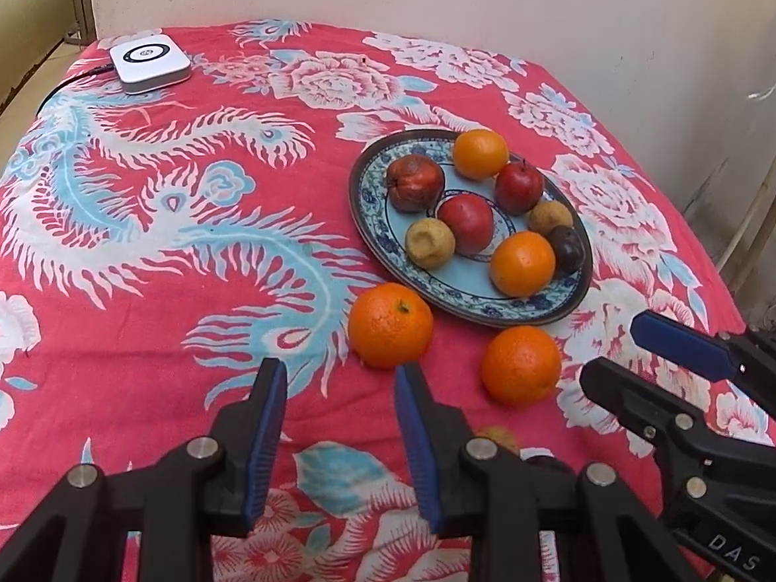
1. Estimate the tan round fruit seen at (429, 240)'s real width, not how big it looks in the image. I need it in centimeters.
Probably around 2.3 cm.
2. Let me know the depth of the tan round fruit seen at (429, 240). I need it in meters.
Close to 0.182 m.
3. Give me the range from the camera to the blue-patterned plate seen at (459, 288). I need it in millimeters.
Estimated at 191 mm.
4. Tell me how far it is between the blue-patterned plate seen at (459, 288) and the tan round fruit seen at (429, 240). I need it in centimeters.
Just about 3.0 cm.
